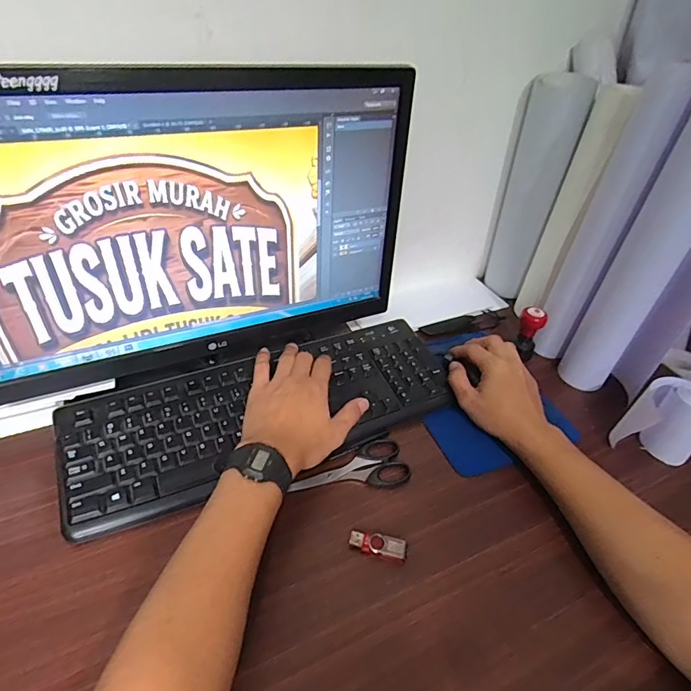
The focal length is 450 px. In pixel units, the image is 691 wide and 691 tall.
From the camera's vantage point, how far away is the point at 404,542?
0.419 metres

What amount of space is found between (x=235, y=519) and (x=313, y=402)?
0.144 metres

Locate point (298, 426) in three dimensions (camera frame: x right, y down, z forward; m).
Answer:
(-0.044, 0.076, 0.419)

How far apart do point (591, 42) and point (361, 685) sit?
76.3 cm

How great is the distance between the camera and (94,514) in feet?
1.338

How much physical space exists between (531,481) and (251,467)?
0.304 meters

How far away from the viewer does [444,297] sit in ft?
2.807

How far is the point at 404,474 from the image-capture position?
48.0 centimetres

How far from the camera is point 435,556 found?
1.361ft

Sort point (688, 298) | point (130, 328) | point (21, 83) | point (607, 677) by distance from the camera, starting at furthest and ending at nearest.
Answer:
point (688, 298), point (130, 328), point (607, 677), point (21, 83)

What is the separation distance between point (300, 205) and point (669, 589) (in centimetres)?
46.0

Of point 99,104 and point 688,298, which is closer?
point 99,104

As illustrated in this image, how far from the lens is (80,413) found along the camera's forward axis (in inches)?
18.75

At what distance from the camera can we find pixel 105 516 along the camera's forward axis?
1.345ft

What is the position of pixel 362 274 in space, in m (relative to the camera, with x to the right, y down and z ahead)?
(0.021, -0.085, 0.537)

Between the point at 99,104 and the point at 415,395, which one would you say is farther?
the point at 415,395

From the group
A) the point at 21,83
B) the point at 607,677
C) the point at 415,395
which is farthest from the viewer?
the point at 415,395

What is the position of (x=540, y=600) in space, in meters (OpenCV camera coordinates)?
(0.171, 0.223, 0.393)

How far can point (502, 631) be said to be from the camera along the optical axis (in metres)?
0.370

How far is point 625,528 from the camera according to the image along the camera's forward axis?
0.393m
